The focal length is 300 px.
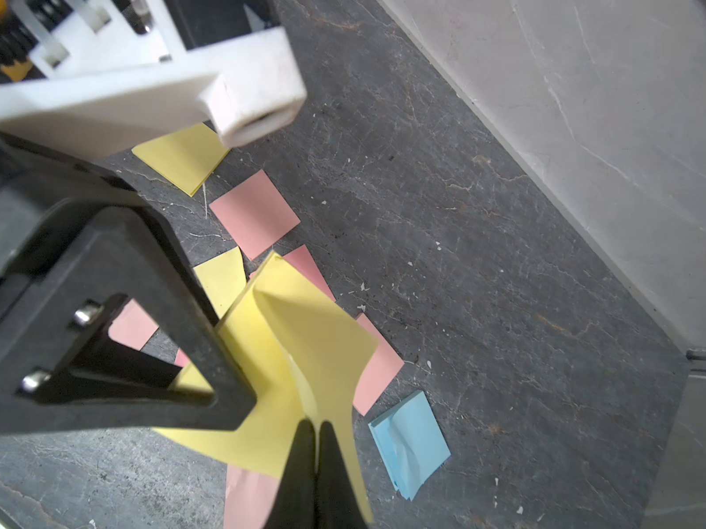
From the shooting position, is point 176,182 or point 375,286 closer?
point 176,182

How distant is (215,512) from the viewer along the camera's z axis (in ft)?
0.911

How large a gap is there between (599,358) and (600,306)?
3.06 inches

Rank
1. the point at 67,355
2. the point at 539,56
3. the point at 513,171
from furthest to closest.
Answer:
the point at 513,171 → the point at 539,56 → the point at 67,355

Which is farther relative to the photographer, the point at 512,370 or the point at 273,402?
the point at 512,370

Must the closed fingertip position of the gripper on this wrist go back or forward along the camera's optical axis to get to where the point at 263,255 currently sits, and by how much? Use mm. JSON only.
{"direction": "forward", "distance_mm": 240}

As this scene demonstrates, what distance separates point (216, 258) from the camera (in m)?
0.311

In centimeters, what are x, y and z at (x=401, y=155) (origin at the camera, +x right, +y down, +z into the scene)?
(6.5, -14.4, 43.2)

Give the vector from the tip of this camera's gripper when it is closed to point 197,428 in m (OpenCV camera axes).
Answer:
(-0.045, 0.003, 0.005)

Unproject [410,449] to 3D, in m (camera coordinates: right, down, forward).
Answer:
(0.063, 0.197, 0.348)

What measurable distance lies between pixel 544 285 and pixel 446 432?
0.862 ft

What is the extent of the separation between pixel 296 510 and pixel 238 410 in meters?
0.056

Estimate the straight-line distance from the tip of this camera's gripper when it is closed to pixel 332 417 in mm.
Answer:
13

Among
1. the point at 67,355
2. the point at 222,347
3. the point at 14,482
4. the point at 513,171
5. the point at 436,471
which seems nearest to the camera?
the point at 67,355

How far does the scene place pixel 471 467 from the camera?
15.53 inches

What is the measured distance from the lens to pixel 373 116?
1.394 feet

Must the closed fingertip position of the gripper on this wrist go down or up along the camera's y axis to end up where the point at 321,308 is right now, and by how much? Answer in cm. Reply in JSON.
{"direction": "up", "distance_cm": 3.4}

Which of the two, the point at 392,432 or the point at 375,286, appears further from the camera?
the point at 375,286

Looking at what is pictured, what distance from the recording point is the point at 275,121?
0.304ft

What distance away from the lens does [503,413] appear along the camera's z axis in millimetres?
425

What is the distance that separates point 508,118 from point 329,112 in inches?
11.46

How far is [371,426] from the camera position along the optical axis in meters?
0.348

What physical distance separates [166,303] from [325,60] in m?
0.431

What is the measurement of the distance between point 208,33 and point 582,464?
620 mm

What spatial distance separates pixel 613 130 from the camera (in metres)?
0.443

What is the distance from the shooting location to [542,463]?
43.6 cm

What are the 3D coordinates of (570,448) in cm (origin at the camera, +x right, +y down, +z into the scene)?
(30.4, 24.3, 45.8)
